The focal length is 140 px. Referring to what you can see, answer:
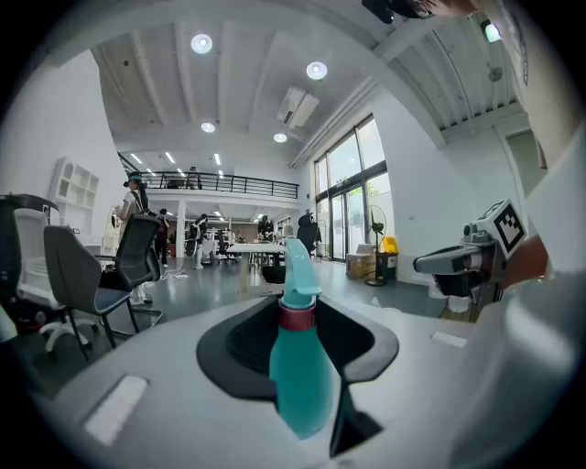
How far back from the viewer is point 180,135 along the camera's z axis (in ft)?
14.402

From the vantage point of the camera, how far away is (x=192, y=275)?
246.4 centimetres

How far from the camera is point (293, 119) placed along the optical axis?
4094 mm

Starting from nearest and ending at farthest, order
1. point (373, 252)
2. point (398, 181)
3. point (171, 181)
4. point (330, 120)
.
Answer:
point (398, 181) → point (373, 252) → point (330, 120) → point (171, 181)

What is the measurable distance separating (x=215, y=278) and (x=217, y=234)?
2.190 meters

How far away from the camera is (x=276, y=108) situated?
4157 millimetres

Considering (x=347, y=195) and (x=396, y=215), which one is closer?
(x=396, y=215)

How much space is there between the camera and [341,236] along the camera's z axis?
14.948ft

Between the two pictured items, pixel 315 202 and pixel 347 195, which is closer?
pixel 347 195

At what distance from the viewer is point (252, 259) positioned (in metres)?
3.295

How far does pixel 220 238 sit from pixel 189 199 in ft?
7.576

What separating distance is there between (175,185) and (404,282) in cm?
802.6

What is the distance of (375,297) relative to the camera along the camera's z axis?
5.475 ft

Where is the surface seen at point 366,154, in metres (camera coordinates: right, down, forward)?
(2.046, -2.233, 3.399)

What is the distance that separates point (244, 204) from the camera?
18.574 feet

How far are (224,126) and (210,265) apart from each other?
5.833 m

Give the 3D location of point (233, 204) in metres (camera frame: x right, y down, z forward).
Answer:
(-2.673, -1.214, 5.723)
